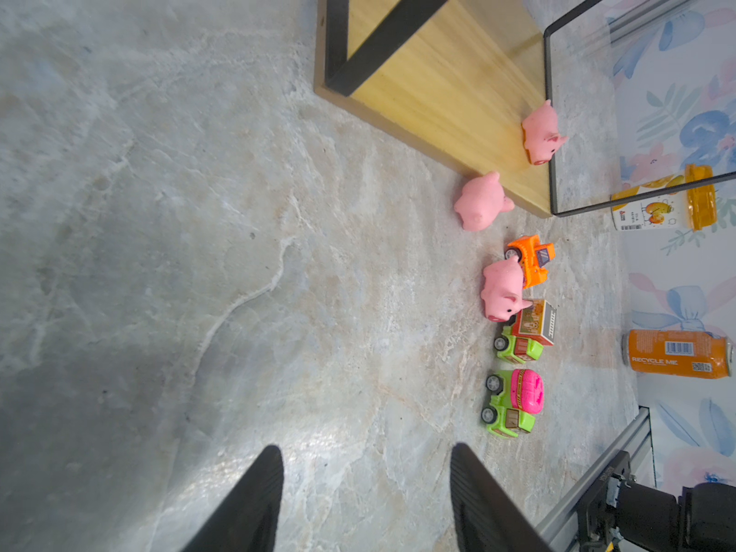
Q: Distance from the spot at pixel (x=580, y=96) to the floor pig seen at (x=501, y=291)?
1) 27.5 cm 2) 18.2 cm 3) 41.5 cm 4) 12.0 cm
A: 3
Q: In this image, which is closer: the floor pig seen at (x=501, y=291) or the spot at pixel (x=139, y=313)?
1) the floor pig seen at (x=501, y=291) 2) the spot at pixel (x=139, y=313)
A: 2
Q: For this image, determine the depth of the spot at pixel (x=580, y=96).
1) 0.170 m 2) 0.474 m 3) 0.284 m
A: 2
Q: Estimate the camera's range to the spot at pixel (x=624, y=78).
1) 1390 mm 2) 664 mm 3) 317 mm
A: 2
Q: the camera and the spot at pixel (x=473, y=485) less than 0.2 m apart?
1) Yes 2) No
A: 1
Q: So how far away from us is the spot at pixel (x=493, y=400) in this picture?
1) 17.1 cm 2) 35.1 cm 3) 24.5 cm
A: 3
